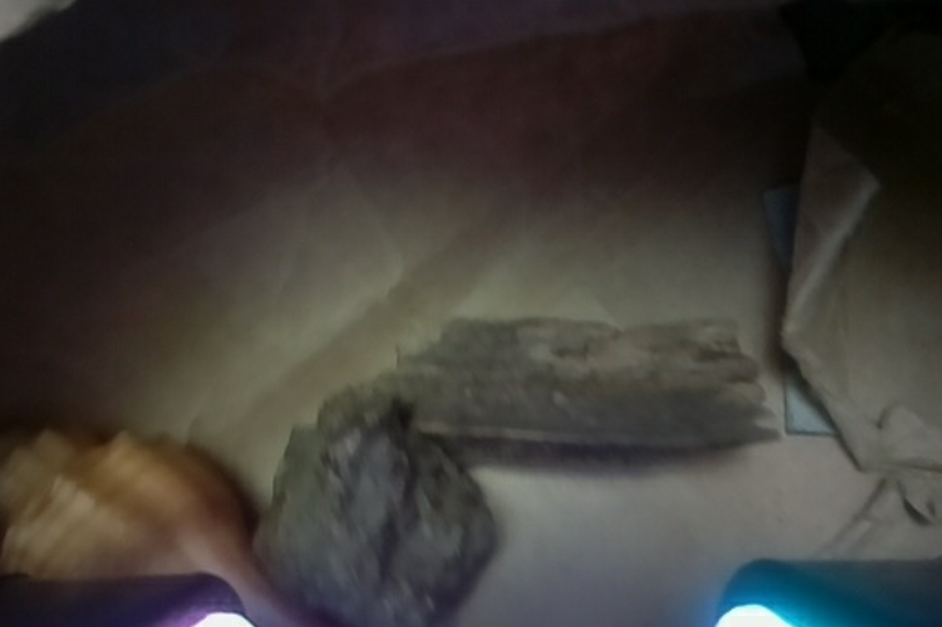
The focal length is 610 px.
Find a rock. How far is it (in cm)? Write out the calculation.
Position in the image: (375, 532)
Endpoints: (344, 619), (415, 431)
Apparent span = √((415 - 344)² + (619 - 431)²) = 201 px
Physical span ≈ 3.2 cm
Distance = focal length × physical span / apparent span = 610 × 3.2 / 201 = 9.7 cm
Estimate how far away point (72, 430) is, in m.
0.09
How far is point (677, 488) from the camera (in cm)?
10.5
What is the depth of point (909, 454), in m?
0.10
